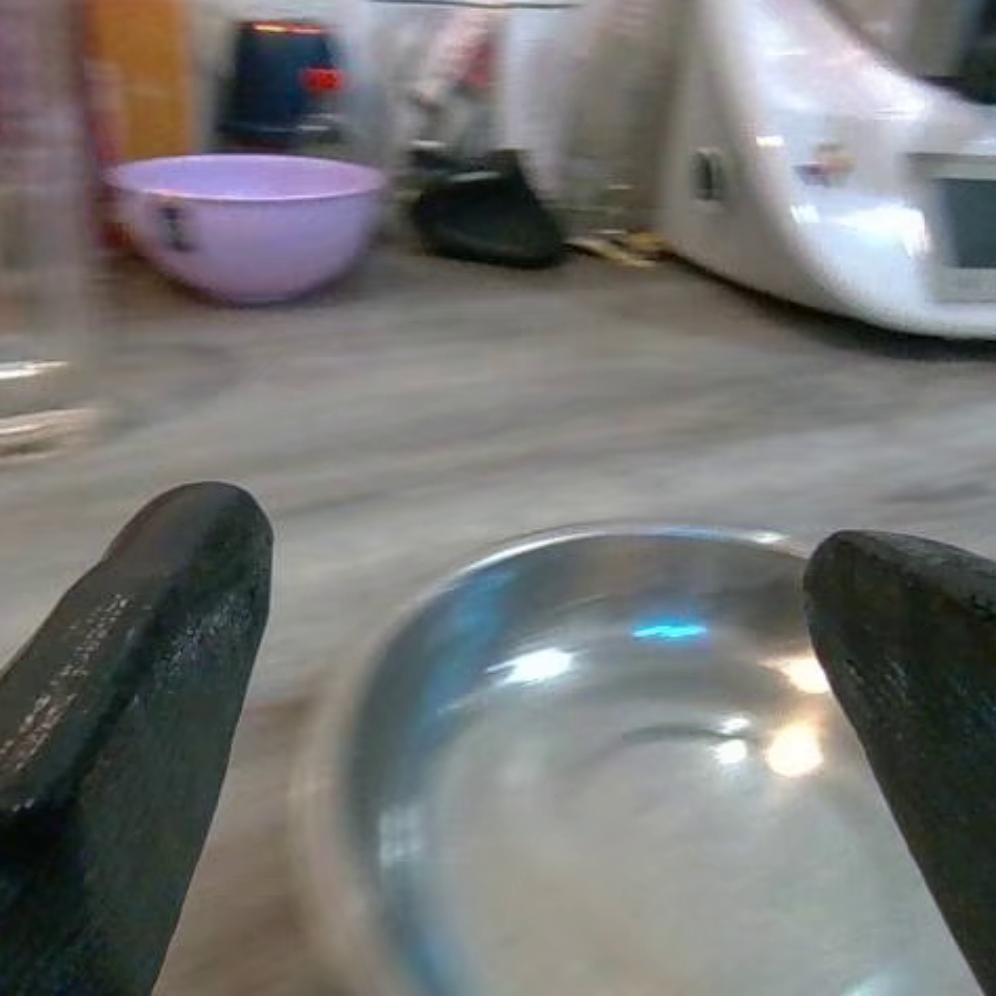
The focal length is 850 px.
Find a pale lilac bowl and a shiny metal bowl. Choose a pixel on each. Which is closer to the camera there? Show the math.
Pale lilac bowl: pixel (242, 227), depth ≈ 42.3 cm
Shiny metal bowl: pixel (593, 780), depth ≈ 18.3 cm
Comparison: 18.3 < 42.3
Answer: shiny metal bowl
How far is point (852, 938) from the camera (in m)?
0.155
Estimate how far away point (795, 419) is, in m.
0.374
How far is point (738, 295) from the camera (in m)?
0.548
